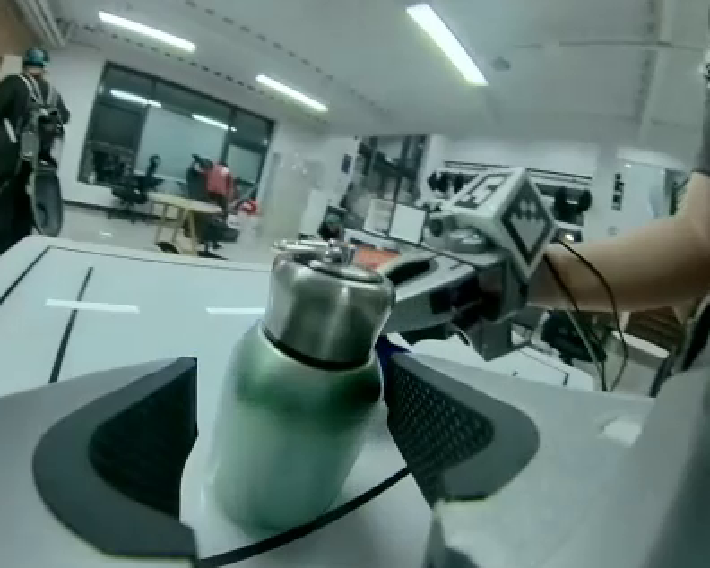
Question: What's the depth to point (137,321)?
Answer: 0.23 m

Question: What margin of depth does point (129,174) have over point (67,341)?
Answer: 3.02 m

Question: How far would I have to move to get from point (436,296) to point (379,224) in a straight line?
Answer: 3.11 m

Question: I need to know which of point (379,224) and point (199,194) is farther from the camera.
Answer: Point (379,224)

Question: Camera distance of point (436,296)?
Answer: 0.20 m

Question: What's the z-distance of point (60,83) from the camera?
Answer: 1.81 m

